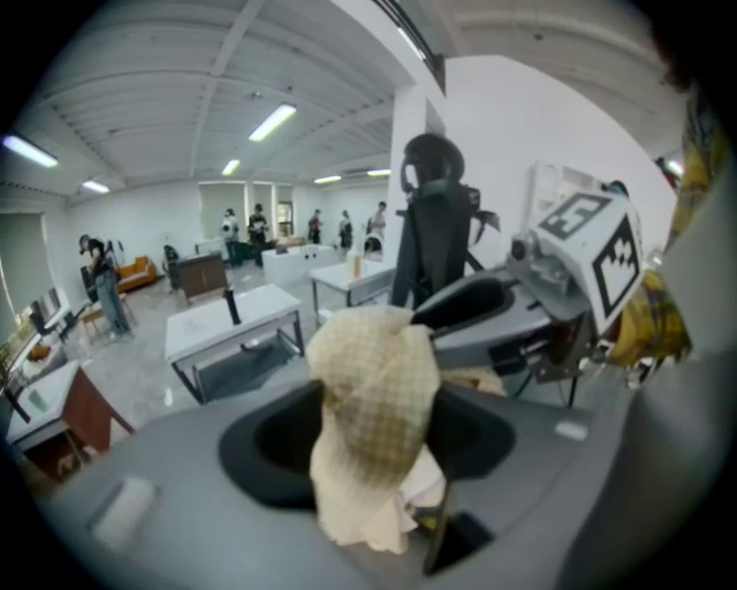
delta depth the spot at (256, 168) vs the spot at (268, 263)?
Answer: About 59 centimeters
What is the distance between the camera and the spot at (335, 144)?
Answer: About 290 centimeters
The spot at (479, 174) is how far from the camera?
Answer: About 167 centimeters
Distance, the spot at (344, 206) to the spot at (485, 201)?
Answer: About 419 centimeters
